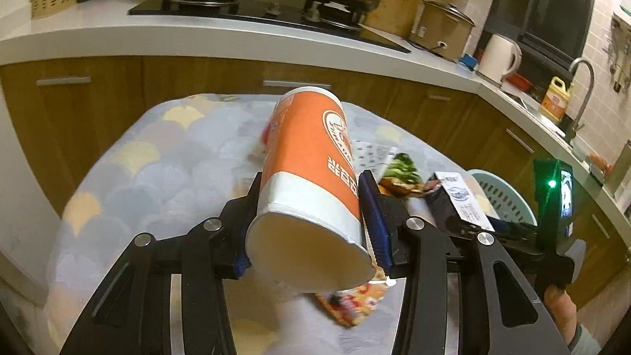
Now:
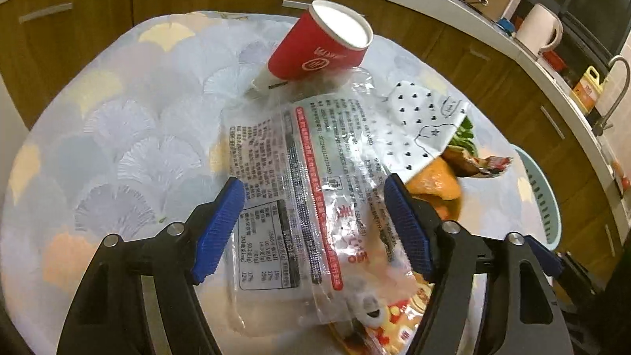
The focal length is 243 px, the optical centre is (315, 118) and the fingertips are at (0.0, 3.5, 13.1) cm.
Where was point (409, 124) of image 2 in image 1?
[356, 168]
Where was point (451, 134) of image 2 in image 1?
[384, 170]
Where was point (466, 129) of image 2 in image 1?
[406, 166]
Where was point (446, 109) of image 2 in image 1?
[381, 153]
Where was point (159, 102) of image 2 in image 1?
[189, 164]
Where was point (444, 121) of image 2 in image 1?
[379, 162]
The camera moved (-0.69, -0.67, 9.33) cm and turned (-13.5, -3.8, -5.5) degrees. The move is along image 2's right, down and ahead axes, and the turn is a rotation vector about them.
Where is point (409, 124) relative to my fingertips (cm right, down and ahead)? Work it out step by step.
In image 1: (356, 168)
Lens distortion: too large to triangulate
Estimated depth ≈ 15.3 cm
Right of the camera ≈ 6.2 cm
Down from the camera ≈ 0.5 cm
Offset = (right, down, depth) - fingertips = (6.2, 0.5, 15.3) - (0.0, 3.5, 13.1) = (6.2, -3.0, 2.2) cm
Between the fingers? no
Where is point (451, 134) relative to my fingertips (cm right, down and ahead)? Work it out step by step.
In image 1: (384, 170)
Lens distortion: too large to triangulate
Estimated depth ≈ 13.9 cm
Right of the camera ≈ 8.7 cm
Down from the camera ≈ 1.1 cm
Offset = (right, down, depth) - fingertips = (8.7, 1.1, 13.9) - (0.0, 3.5, 13.1) = (8.7, -2.4, 0.8) cm
Between the fingers? no
